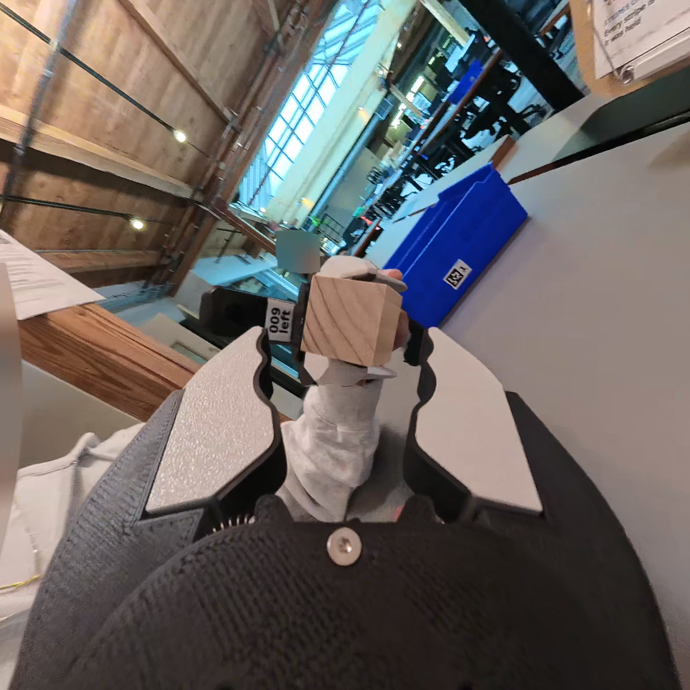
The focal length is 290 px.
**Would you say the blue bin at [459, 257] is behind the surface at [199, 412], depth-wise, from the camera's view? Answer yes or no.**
Yes

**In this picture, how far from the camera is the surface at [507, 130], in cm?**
317 cm

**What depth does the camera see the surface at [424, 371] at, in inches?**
4 in

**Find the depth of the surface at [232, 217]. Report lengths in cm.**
493 cm

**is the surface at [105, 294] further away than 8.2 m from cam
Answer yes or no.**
No

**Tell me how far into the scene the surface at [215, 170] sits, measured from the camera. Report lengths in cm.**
467 cm

